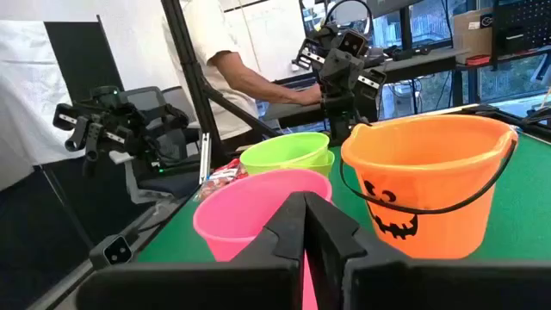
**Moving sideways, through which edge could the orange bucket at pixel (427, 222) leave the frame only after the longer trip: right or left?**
Left.

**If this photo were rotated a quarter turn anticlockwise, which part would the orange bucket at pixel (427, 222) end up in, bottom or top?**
Top.

